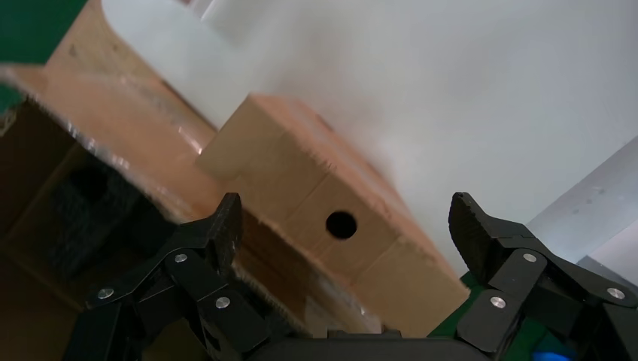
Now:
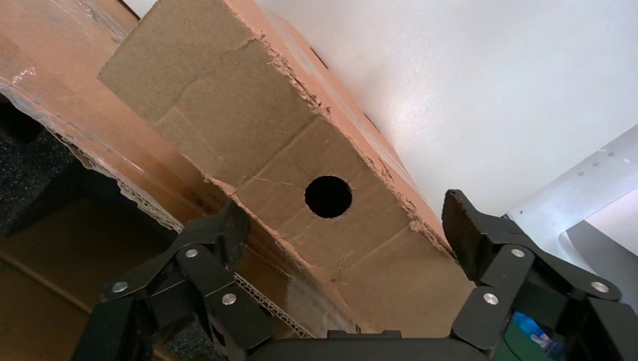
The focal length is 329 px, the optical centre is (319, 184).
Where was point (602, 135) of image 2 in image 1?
[572, 175]
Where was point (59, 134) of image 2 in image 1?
[149, 193]
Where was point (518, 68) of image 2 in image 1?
[491, 124]
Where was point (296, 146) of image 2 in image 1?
[318, 194]
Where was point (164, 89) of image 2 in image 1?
[235, 162]
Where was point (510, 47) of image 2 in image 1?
[482, 108]
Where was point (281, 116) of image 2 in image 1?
[308, 176]
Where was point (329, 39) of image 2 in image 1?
[335, 109]
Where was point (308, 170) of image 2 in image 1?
[326, 207]
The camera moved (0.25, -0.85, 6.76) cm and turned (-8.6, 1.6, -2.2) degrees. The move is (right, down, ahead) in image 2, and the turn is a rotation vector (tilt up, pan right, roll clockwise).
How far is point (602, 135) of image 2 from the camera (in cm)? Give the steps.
In image 1: (572, 175)
Lens distortion: small
Corrected for the turn = (572, 175) rotated by (8.6, -1.6, 2.2) degrees = (562, 135)
Shift in x = 562 - 602 = -40 px
Pixels from centre = 562 - 319 = 243 px
Depth = (focal length * move right - pixels from centre * move ahead) / shift = (329 * 0.25 - 243 * 6.76) / (-40) = (82.25 - 1642.68) / (-40) = -1560.43 / (-40) = 39.0 cm
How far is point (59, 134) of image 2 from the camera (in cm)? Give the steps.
In image 1: (149, 193)
Lens distortion: small
Corrected for the turn = (149, 193) rotated by (8.6, -1.6, 2.2) degrees = (136, 136)
Shift in x = 136 - 59 = 77 px
Pixels from centre = 136 - 319 = -183 px
Depth = (focal length * move right - pixels from centre * move ahead) / shift = (329 * 0.25 - (-183) * 6.76) / 77 = (82.25 - (-1237.08)) / 77 = 1319.33 / 77 = 17.1 cm
